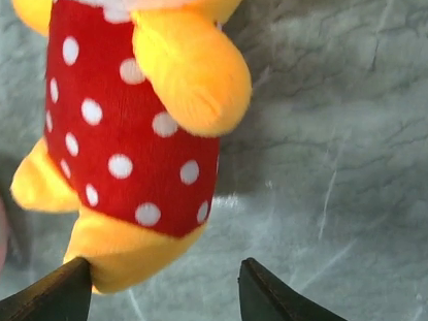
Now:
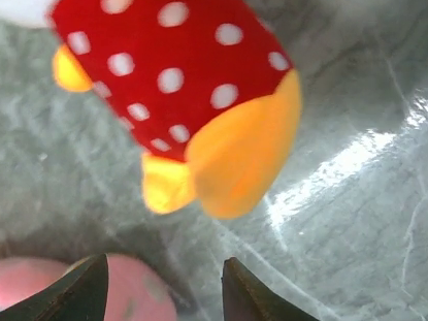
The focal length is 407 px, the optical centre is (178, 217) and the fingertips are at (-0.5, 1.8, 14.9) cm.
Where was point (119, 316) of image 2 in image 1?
out of view
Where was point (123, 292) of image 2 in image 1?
out of view
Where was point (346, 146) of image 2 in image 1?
[255, 216]
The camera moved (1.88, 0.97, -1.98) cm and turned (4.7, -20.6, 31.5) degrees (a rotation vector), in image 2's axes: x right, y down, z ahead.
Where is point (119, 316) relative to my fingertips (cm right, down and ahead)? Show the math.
Match in image 1: out of view, so can't triangulate
Depth: about 23.4 cm
Right of the camera = (x - centre x) * depth / focal length = (119 - 178) * 23.4 / 407 = -3.4 cm
Down from the camera = (y - centre y) * depth / focal length = (316 - 217) * 23.4 / 407 = 5.7 cm
Offset = (right, down, depth) - fingertips = (-3.4, 5.7, 23.4) - (-0.5, 1.8, 14.9) = (-2.9, 3.9, 8.5) cm
Between the fingers? no
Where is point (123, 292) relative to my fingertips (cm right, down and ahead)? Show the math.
Match in image 1: out of view, so can't triangulate
Depth: about 24.3 cm
Right of the camera = (x - centre x) * depth / focal length = (123 - 178) * 24.3 / 407 = -3.3 cm
Down from the camera = (y - centre y) * depth / focal length = (292 - 217) * 24.3 / 407 = 4.5 cm
Offset = (right, down, depth) - fingertips = (-3.3, 4.5, 24.3) - (-0.5, 1.8, 14.9) = (-2.8, 2.7, 9.4) cm
Between the fingers? no
